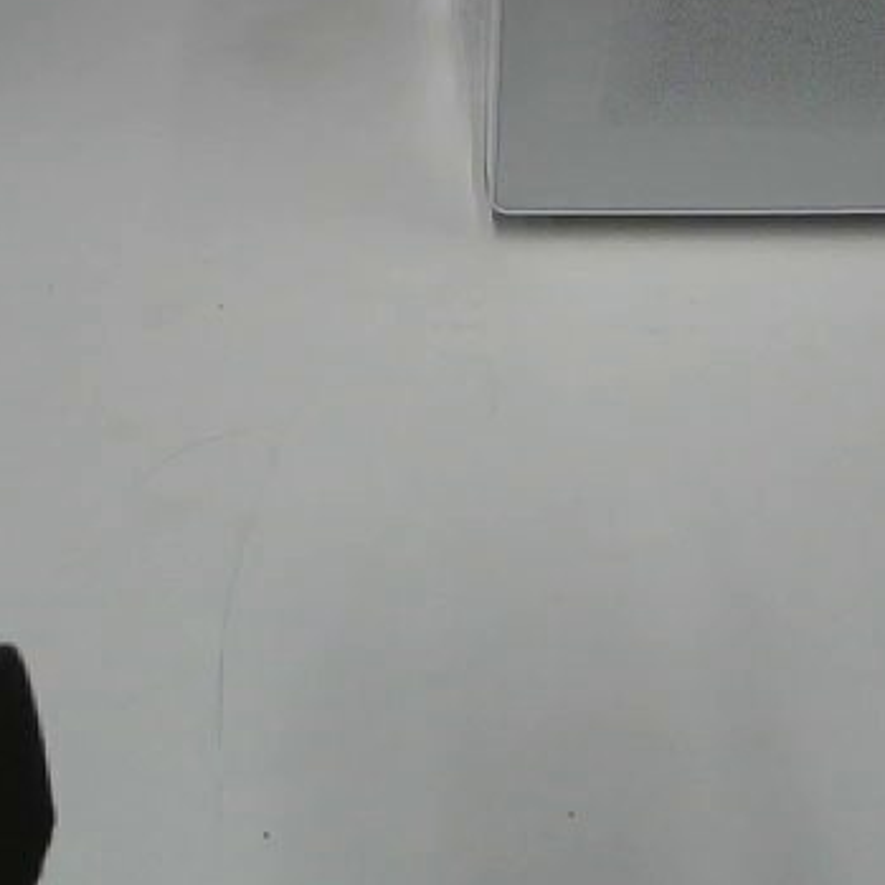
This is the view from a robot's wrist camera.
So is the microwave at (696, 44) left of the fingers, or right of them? Right!
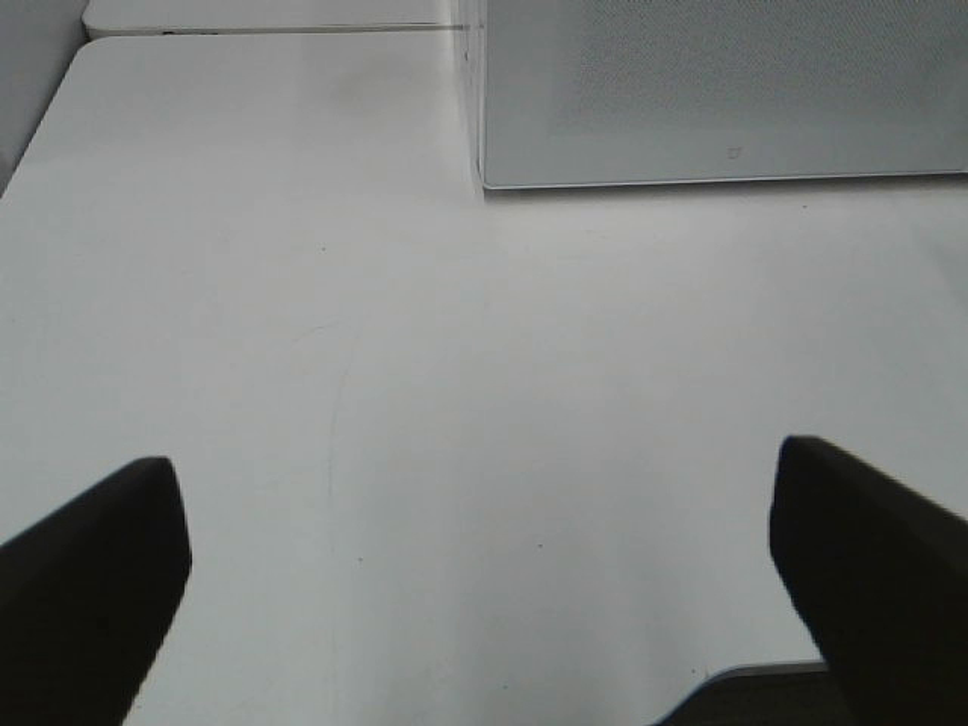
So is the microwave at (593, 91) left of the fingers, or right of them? Right!
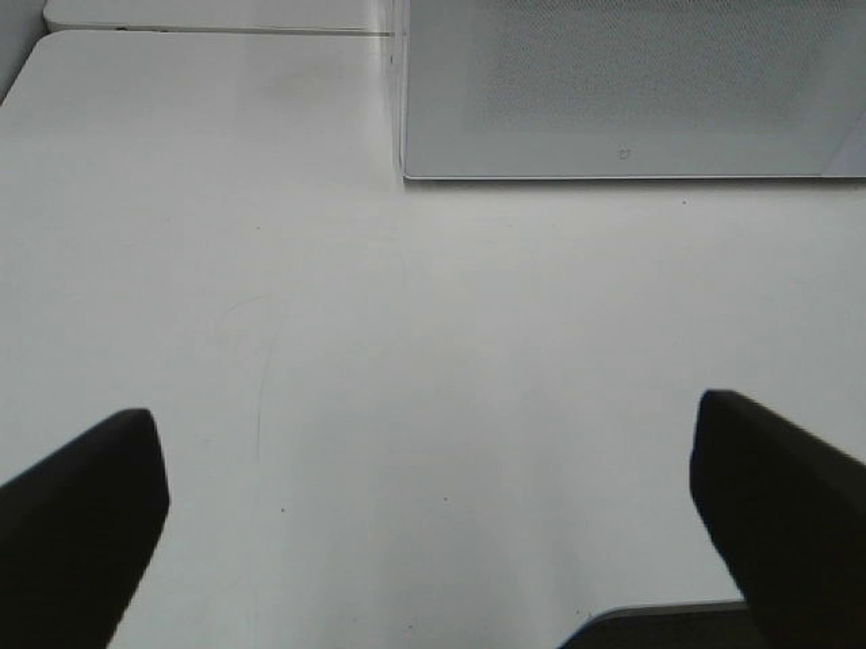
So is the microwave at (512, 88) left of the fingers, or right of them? Right!
